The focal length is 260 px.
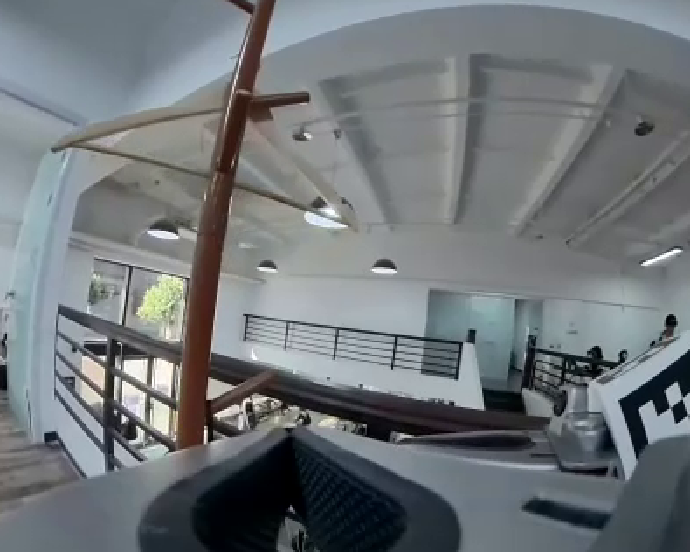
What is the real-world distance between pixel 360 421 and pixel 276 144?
2.051 ft

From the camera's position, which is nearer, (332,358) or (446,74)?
(446,74)

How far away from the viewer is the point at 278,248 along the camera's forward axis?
6.977 metres

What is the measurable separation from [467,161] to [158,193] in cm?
558.8

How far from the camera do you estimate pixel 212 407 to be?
248 millimetres

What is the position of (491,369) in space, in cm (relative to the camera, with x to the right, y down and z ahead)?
(363.6, 217.0, 604.5)

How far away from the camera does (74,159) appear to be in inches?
48.04

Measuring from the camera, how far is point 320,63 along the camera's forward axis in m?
0.949

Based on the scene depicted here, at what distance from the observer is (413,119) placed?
3.153 m

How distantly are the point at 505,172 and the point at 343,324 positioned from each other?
182.31 inches

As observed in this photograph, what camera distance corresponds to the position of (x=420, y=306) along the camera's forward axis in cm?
612.2

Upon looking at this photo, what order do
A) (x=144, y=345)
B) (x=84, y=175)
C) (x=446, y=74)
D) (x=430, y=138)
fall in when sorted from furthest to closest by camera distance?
(x=430, y=138)
(x=446, y=74)
(x=84, y=175)
(x=144, y=345)

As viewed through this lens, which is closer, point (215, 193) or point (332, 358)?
point (215, 193)

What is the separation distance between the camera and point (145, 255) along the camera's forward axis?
4405mm

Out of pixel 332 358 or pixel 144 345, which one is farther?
pixel 332 358

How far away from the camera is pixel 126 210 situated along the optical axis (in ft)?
12.857

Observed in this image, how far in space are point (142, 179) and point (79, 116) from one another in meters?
3.132

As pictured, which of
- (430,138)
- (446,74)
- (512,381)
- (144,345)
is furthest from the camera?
(512,381)

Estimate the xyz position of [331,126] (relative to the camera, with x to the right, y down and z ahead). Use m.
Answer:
(-0.111, -1.815, 3.036)

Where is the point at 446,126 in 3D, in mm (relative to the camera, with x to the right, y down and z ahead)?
(1360, -1917, 3240)

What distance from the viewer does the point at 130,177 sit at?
3661 mm

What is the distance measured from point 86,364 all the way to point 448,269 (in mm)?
7491

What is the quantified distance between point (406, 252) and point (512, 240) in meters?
2.459
